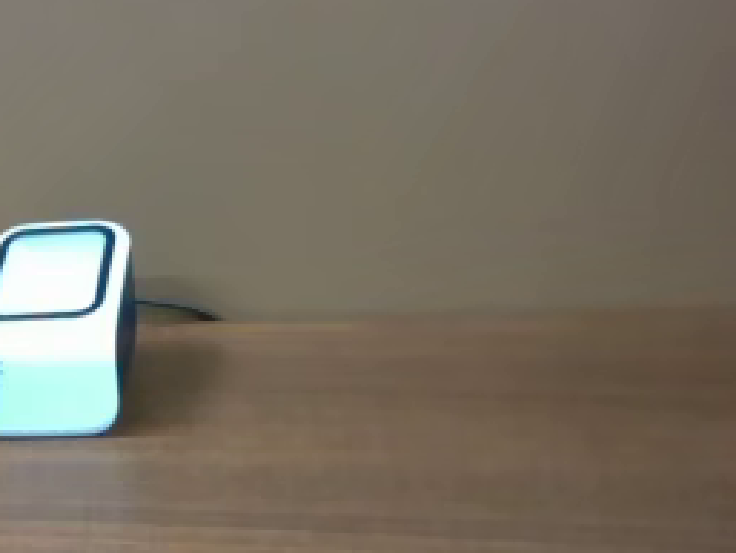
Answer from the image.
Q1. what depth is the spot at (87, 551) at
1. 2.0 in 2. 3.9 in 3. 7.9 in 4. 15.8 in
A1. 4

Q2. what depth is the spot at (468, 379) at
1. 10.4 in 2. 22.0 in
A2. 2

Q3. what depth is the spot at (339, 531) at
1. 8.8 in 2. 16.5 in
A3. 2

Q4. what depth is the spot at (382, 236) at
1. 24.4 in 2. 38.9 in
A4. 1

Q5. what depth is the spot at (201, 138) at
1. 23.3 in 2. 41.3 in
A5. 1

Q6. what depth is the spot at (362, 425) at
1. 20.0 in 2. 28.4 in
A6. 1

